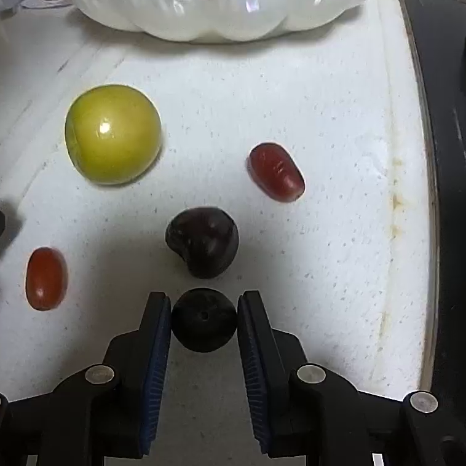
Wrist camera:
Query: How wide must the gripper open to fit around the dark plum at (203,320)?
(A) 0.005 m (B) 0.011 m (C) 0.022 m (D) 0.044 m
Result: (C)
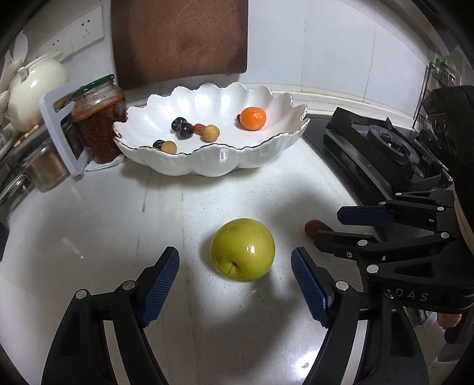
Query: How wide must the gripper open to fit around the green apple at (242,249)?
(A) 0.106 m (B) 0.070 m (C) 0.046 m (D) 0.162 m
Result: (C)
